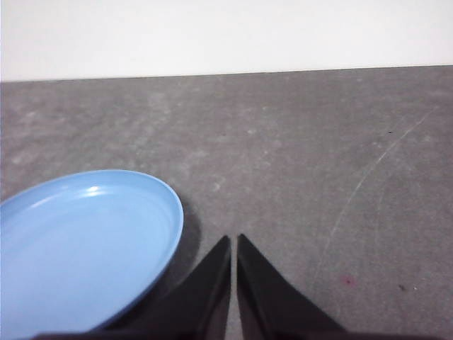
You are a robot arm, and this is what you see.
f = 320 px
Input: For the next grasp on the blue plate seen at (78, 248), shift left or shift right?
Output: Looks like left.
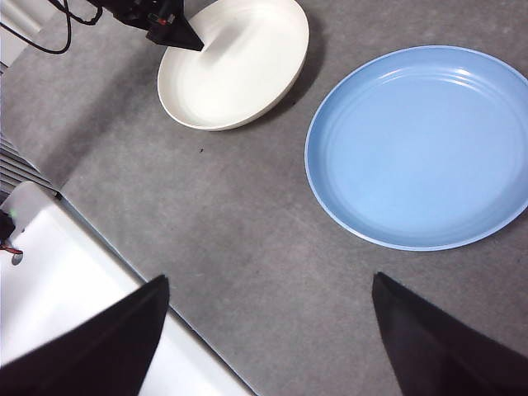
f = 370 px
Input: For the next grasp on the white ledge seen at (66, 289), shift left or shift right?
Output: Looks like left.
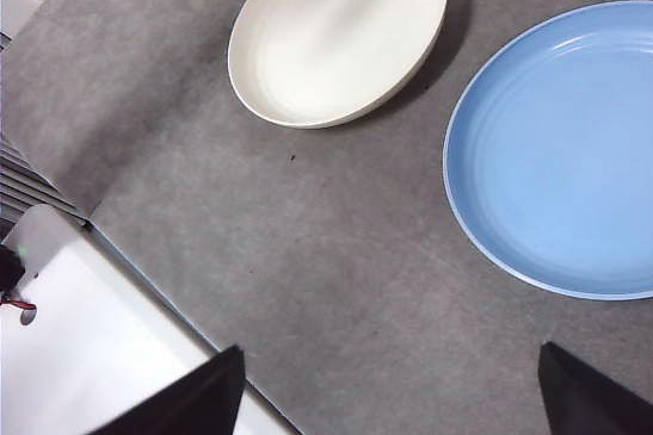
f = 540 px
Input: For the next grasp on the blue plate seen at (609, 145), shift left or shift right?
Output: Looks like right.
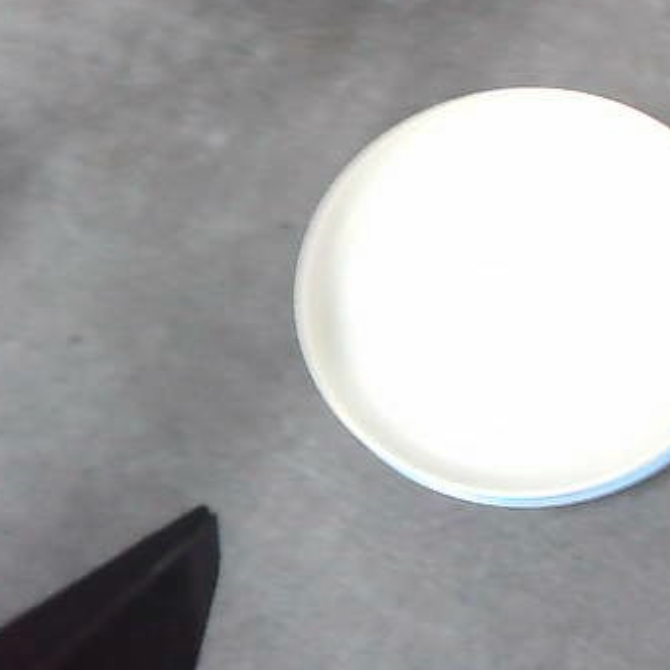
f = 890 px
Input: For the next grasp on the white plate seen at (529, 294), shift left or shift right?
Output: Looks like right.
